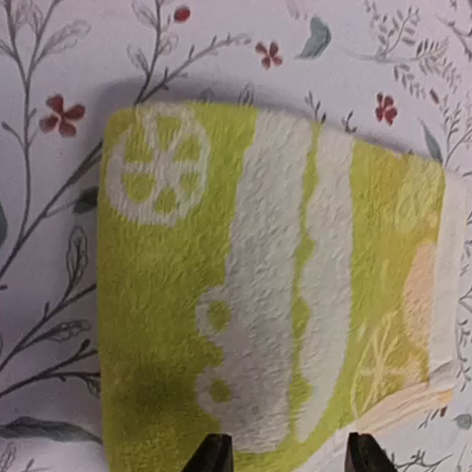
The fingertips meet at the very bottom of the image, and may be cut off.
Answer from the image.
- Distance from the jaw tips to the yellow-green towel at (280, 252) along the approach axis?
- Still 42 millimetres.
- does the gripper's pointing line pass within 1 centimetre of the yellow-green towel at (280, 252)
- No
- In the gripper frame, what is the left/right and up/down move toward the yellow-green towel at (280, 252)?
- Move the gripper 3 millimetres left and 35 millimetres up.
